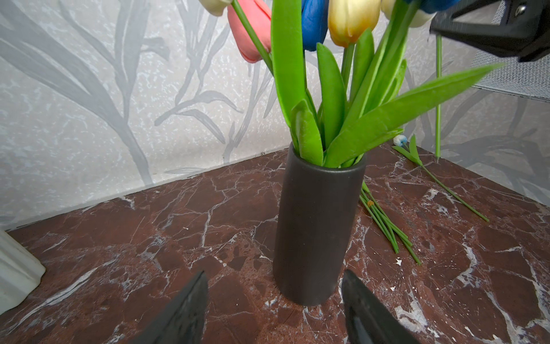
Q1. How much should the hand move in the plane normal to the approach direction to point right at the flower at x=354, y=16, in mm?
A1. right 54 mm; up 116 mm

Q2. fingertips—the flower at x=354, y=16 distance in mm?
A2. 158 mm

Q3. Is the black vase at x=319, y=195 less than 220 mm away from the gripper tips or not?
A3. yes

